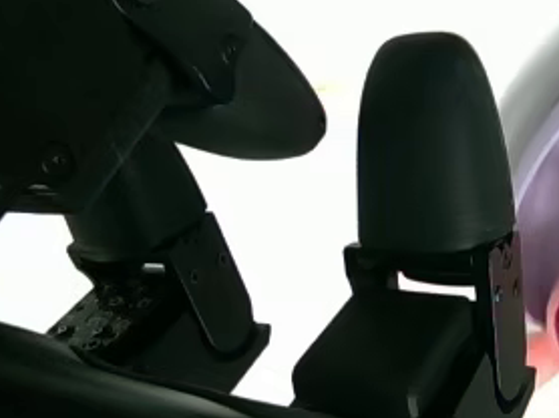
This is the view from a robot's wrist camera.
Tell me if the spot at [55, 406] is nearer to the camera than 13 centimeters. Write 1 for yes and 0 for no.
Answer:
1
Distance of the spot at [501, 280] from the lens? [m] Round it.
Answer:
About 0.12 meters.
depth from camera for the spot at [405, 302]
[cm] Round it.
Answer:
About 12 centimeters.
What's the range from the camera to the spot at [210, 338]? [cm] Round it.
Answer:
About 13 centimeters.
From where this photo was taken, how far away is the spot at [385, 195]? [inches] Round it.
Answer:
About 5 inches.
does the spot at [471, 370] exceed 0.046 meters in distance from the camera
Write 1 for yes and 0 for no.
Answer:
1
